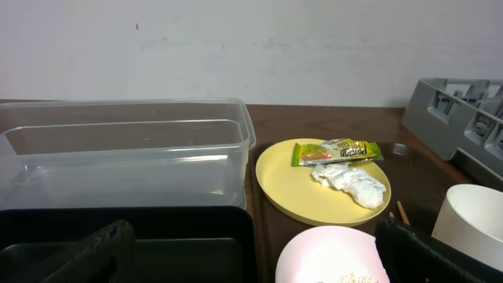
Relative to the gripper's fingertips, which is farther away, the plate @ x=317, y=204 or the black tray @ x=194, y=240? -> plate
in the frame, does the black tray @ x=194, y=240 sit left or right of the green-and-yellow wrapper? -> left
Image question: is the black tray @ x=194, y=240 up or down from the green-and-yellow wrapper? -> down
